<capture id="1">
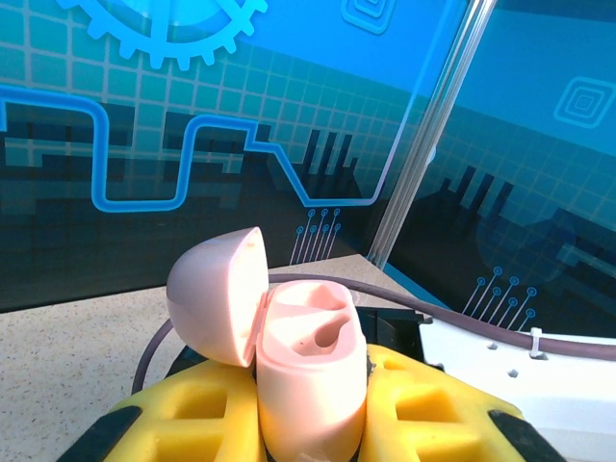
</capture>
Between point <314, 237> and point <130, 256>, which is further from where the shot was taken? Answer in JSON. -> {"value": "point <314, 237>"}
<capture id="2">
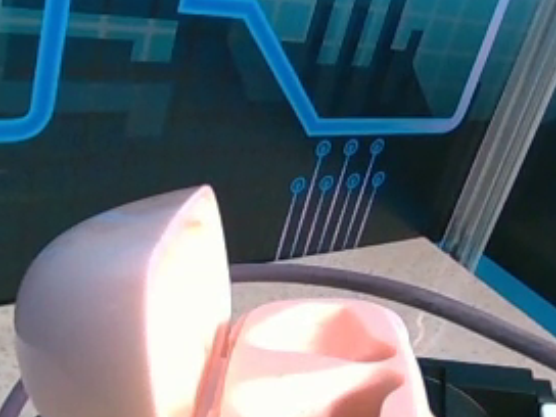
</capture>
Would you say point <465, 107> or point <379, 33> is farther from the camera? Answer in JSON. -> {"value": "point <465, 107>"}
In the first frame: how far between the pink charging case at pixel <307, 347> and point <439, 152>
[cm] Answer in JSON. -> {"value_cm": 86.2}
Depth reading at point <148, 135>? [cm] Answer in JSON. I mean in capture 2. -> {"value_cm": 64.3}
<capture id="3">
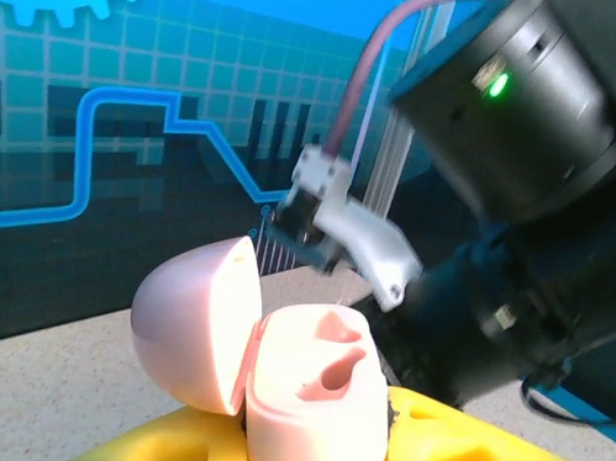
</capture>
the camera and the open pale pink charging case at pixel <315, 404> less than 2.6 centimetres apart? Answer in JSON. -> {"value": false}
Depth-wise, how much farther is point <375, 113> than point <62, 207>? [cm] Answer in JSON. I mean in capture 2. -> {"value_cm": 15.8}
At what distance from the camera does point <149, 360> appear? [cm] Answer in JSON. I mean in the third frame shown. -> {"value_cm": 6.5}
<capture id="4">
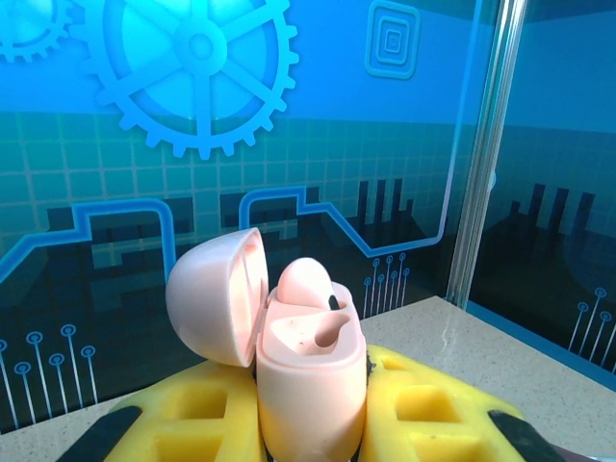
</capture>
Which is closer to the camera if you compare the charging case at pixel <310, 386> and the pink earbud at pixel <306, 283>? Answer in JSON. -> {"value": "charging case"}
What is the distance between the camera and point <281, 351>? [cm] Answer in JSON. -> {"value_cm": 6.3}
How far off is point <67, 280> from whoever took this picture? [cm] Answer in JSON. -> {"value_cm": 47.9}
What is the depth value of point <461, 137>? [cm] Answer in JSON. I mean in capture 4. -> {"value_cm": 79.5}
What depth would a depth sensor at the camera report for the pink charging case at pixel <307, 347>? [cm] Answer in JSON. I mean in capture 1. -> {"value_cm": 7.5}
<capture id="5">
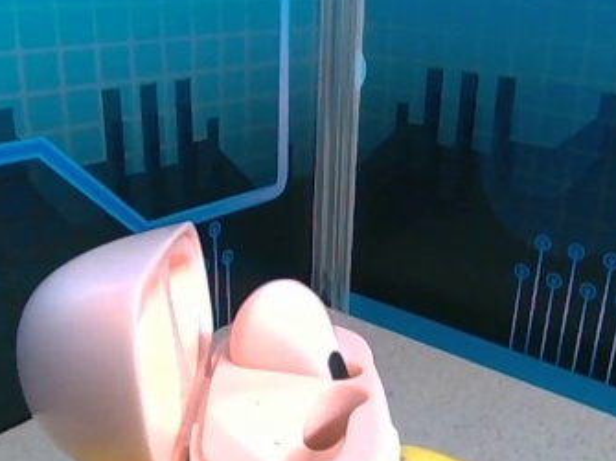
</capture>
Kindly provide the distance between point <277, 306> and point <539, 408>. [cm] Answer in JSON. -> {"value_cm": 68.1}
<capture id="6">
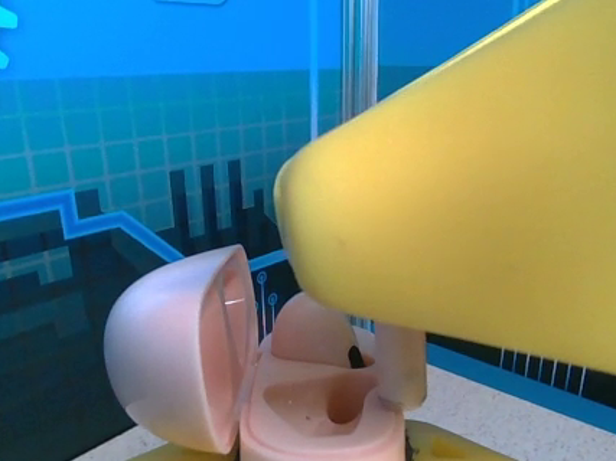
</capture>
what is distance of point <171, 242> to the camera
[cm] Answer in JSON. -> {"value_cm": 66.9}
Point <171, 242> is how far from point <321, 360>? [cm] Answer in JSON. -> {"value_cm": 60.9}
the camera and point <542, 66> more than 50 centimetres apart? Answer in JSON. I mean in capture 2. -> {"value": true}
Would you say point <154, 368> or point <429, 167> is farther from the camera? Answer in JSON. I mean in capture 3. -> {"value": "point <429, 167>"}
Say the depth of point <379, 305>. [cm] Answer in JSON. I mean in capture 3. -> {"value_cm": 20.0}
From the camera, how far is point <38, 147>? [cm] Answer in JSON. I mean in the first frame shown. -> {"value_cm": 43.7}
